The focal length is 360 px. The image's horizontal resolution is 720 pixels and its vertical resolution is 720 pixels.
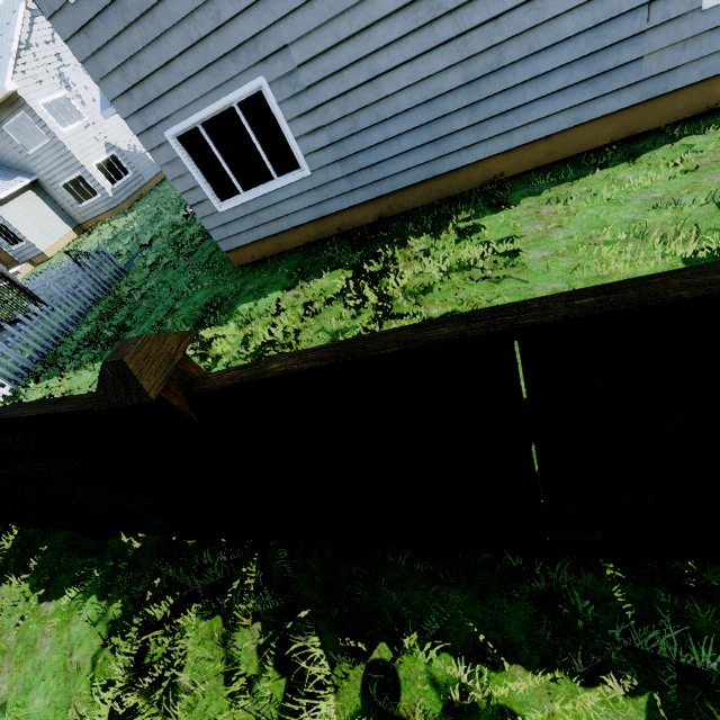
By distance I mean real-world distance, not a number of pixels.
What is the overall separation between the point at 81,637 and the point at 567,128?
26.2 feet

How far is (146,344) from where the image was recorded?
4.26 ft

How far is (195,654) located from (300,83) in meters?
6.50

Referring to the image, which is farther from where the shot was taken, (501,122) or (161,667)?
(501,122)

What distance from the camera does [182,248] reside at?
10.8m

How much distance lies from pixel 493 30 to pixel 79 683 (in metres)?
7.80

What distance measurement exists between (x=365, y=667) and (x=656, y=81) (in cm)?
683

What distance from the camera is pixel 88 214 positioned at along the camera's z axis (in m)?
21.3

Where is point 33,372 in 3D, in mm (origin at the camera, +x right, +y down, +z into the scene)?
(-8014, 317, 8828)

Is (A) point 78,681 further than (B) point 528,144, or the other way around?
(B) point 528,144

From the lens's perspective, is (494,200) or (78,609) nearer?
(78,609)

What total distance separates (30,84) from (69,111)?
1642 millimetres

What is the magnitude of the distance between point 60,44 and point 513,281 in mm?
27750

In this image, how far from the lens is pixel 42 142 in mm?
18422

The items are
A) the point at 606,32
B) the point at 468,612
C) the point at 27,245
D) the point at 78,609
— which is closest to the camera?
the point at 468,612

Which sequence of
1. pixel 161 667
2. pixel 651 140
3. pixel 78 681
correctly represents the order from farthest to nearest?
1. pixel 651 140
2. pixel 78 681
3. pixel 161 667

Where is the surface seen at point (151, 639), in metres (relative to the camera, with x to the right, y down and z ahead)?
(-1.61, 2.16, 2.78)

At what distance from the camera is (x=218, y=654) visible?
2674mm

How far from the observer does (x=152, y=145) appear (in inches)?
235

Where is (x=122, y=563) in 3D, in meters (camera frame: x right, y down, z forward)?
(-2.36, 2.02, 3.57)

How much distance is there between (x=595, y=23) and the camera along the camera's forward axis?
4.13 metres

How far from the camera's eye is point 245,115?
17.9ft

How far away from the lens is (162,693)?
265 cm
